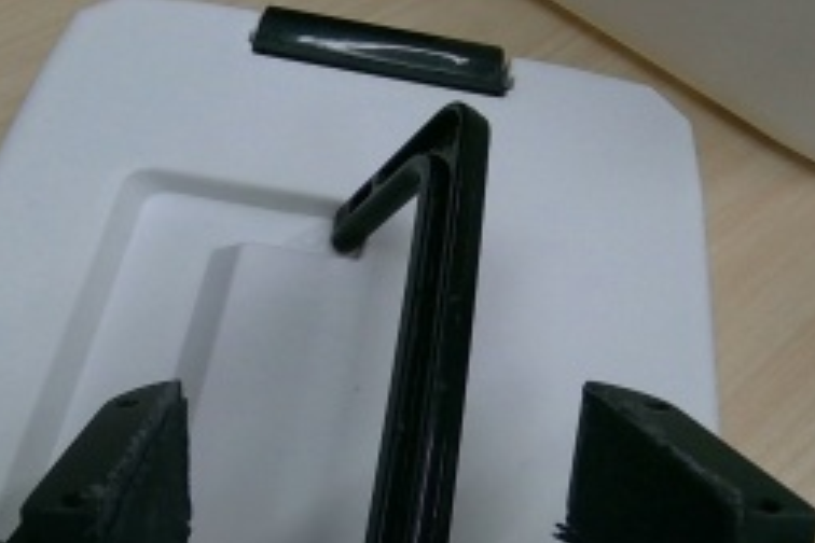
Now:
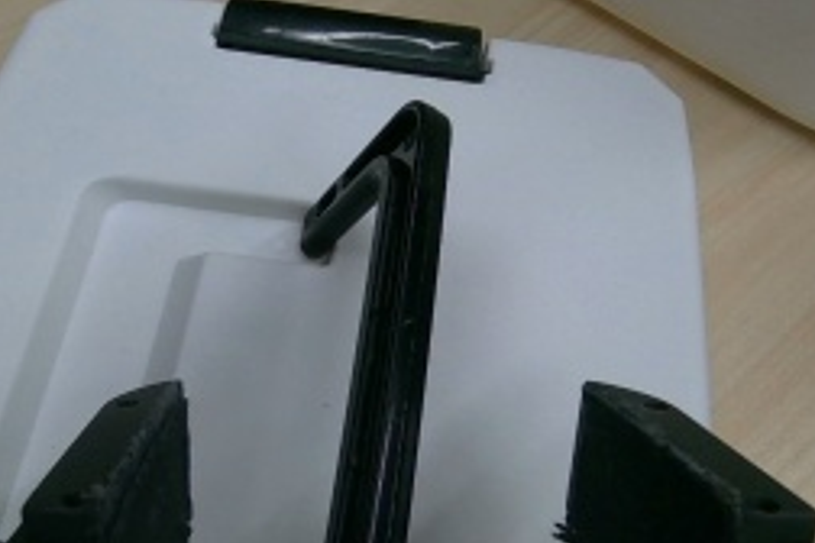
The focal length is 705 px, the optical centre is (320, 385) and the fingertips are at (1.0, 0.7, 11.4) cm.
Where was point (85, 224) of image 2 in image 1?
[124, 213]
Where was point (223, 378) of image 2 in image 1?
[259, 362]
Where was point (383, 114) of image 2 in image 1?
[417, 118]
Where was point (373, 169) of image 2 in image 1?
[412, 165]
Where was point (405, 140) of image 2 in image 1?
[444, 139]
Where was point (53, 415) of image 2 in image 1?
[89, 395]
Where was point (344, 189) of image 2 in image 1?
[380, 184]
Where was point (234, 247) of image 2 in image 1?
[268, 239]
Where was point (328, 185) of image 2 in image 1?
[360, 184]
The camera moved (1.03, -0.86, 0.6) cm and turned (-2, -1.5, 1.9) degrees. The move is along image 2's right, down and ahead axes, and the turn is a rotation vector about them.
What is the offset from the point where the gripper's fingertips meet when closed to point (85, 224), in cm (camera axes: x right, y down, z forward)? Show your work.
Match in image 1: (124, 213)
Lens distortion: small
Corrected for the turn = (124, 213) rotated by (2, 1.5, -1.9) degrees = (136, 194)
Parallax in x = 136 - 85 = 51 px
Pixels from centre = 136 - 320 = -184 px
Depth = (focal length * move right - pixels from centre * move ahead) / parallax = (705 * 1.03 - (-184) * 0.6) / 51 = (726.15 - (-110.4)) / 51 = 836.55 / 51 = 16.4 cm
Right of the camera = (x - centre x) * depth / focal length = (85 - 320) * 16.4 / 705 = -5.5 cm
Down from the camera = (y - centre y) * depth / focal length = (224 - 385) * 16.4 / 705 = -3.7 cm
From the fingertips = (right, down, depth) - fingertips = (-5.5, -3.7, 16.4) - (1.0, 0.7, 11.4) = (-6.5, -4.4, 5.0) cm
Is that point where the fingertips would close? no
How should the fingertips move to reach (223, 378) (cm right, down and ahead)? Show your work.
Match in image 1: (259, 362)
Lens distortion: small
Corrected for the turn = (259, 362) rotated by (2, 1.5, -1.9) degrees = (276, 339)
Parallax in x = 276 - 223 = 53 px
Pixels from centre = 276 - 320 = -44 px
Depth = (focal length * move right - pixels from centre * move ahead) / parallax = (705 * 1.03 - (-44) * 0.6) / 53 = (726.15 - (-26.4)) / 53 = 752.55 / 53 = 14.2 cm
Right of the camera = (x - centre x) * depth / focal length = (223 - 320) * 14.2 / 705 = -2.0 cm
Down from the camera = (y - centre y) * depth / focal length = (378 - 385) * 14.2 / 705 = -0.1 cm
From the fingertips = (right, down, depth) - fingertips = (-2.0, -0.1, 14.2) - (1.0, 0.7, 11.4) = (-3.0, -0.8, 2.8) cm
Is that point where the fingertips would close? no
